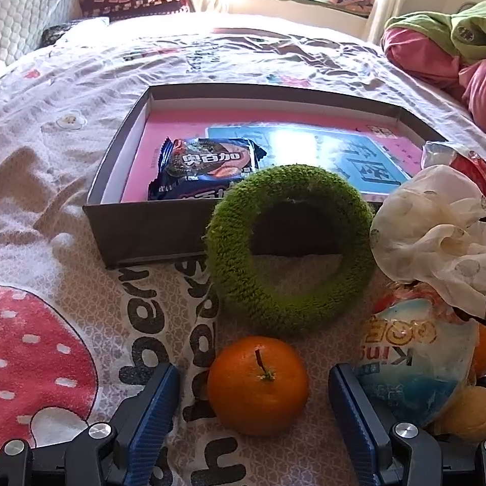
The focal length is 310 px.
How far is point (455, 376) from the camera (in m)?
0.092
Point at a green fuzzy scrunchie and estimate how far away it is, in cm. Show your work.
Location: (277, 314)
Edge pixels: (234, 185), (347, 305)
Apparent size = √((347 − 234)² + (305 − 185)²) = 165 px
Physical size ≈ 7.0 cm
Depth = focal length × physical size / apparent size = 310 × 7.0 / 165 = 13.2 cm
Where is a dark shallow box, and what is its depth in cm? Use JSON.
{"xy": [139, 232], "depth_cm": 14.2}
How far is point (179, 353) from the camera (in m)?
0.124
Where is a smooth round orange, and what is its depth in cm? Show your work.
Location: (257, 387)
Edge pixels: (206, 385), (308, 385)
Apparent size = 308 − 206 = 102 px
Physical size ≈ 3.6 cm
Depth = focal length × physical size / apparent size = 310 × 3.6 / 102 = 10.9 cm
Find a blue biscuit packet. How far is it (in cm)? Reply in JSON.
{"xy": [198, 168], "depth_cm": 16.5}
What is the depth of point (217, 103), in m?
0.292
